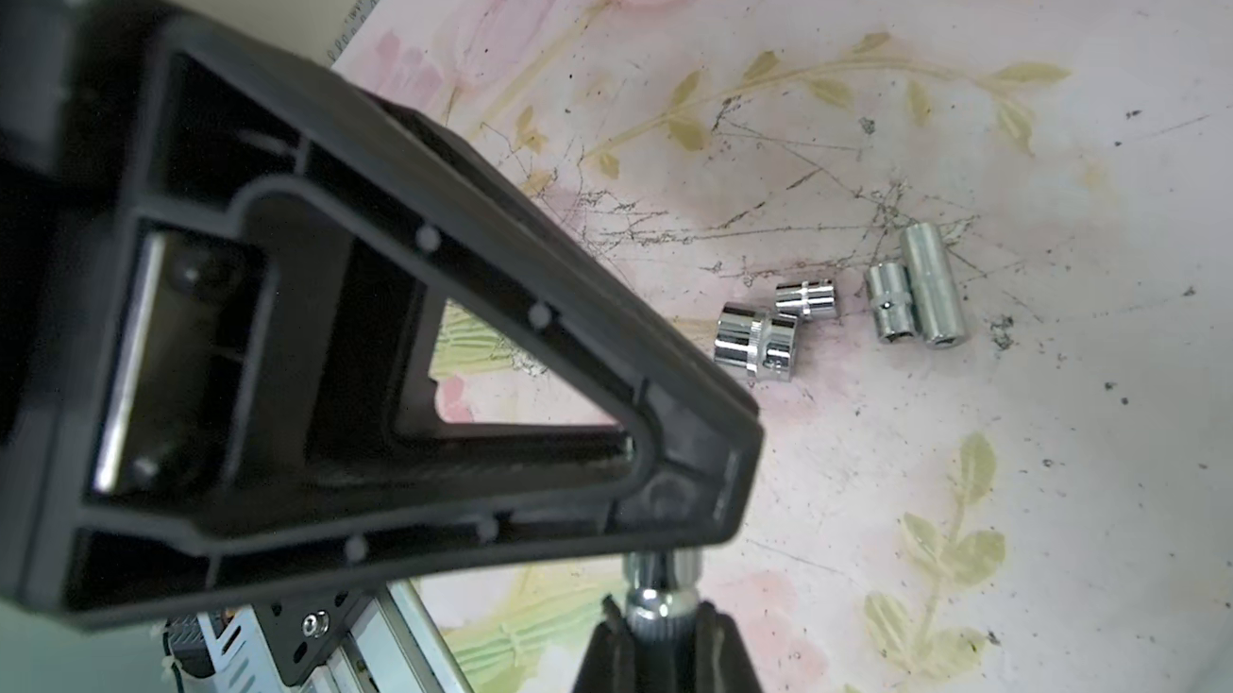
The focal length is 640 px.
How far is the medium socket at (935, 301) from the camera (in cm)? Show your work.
Physical size ≈ 5.0 cm
Endpoints: (918, 224), (946, 347)
Size in the image = √((946 - 918)² + (347 - 224)²) = 126 px
Depth = focal length × physical size / size in the image = 640 × 5.0 / 126 = 25.4 cm
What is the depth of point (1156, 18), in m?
0.269
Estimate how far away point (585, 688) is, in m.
0.077
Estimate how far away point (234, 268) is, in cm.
7.5
